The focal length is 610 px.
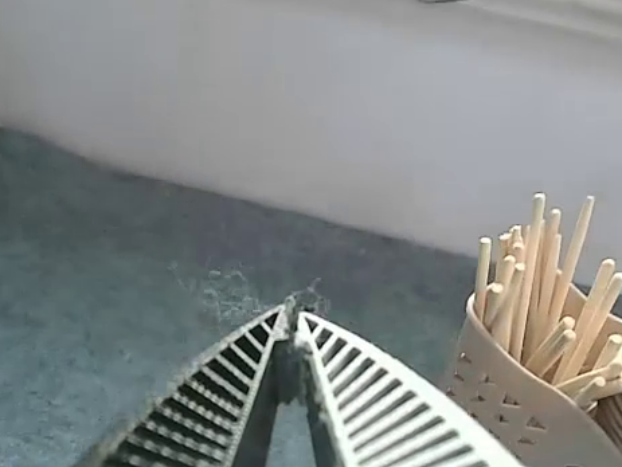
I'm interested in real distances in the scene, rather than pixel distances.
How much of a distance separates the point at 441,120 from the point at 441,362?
0.682 feet

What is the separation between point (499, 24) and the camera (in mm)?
459

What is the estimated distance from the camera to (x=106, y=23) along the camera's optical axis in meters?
0.573

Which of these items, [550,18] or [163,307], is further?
[163,307]

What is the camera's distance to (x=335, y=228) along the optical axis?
58.7 centimetres

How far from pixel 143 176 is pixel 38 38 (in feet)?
0.546

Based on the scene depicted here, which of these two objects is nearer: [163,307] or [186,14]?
[163,307]

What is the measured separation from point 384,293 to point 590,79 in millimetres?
237

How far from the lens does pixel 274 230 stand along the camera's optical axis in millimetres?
577

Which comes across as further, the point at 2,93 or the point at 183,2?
the point at 2,93

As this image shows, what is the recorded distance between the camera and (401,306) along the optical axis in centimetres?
51.3

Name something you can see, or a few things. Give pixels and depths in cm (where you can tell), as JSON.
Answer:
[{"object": "white wall", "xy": [302, 78], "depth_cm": 54.3}, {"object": "basket", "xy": [529, 418]}]

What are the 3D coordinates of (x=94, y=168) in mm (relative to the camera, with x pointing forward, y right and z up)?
(629, -221, 67)

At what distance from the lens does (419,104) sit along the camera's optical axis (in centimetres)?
52.3

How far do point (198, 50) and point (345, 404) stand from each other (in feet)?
1.680

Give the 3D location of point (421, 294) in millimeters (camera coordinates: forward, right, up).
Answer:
(527, 96, -53)

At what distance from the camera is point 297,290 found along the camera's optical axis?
51.6cm

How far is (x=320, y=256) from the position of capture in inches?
21.75
